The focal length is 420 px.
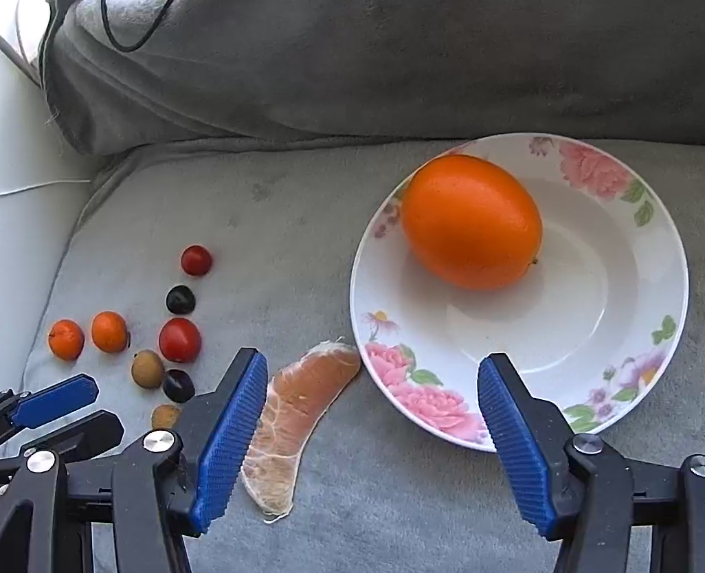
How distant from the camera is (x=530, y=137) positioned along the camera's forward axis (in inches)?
8.86

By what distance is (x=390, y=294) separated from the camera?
0.773 ft

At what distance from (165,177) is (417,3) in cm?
32.9

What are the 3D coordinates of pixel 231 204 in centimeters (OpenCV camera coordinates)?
(-10.5, -6.9, 34.9)

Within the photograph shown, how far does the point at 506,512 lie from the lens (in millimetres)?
180

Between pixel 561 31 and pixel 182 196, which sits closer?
pixel 561 31

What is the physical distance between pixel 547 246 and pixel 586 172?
5.0 cm

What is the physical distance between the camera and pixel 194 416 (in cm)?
8.9

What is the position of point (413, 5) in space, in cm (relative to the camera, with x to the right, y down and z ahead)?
(3.1, -14.5, 18.3)

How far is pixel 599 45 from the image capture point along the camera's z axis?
0.576ft

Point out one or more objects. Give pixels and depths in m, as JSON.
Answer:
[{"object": "plate", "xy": [634, 367], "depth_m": 0.162}, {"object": "orange", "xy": [471, 231], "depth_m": 0.190}]

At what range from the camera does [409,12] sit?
187mm

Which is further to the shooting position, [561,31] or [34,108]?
[34,108]

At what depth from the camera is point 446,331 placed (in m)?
0.227

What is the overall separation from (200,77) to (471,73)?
205mm

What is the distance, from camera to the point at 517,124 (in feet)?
0.841

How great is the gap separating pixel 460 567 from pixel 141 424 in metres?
0.250

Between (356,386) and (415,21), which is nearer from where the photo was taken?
(415,21)
